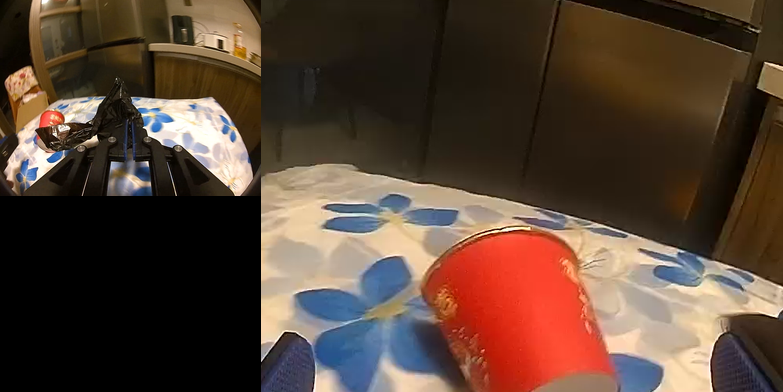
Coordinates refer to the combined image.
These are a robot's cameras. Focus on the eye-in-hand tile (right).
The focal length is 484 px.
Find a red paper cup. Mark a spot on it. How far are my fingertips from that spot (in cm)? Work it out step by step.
Where the fingertips would meet: at (511, 331), depth: about 13.1 cm
Red paper cup: at (526, 331), depth: about 17.8 cm
Ahead = object depth - fingertip depth = 17.8 - 13.1 = 4.7 cm
Right of the fingertips: about 0.6 cm
Down from the fingertips: about 1.2 cm
Straight-line distance = sqrt(ahead^2 + right^2 + down^2) = sqrt(4.7^2 + 0.6^2 + 1.2^2) = 4.9 cm
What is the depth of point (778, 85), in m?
0.703
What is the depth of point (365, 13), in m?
1.022
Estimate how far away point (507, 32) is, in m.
0.950
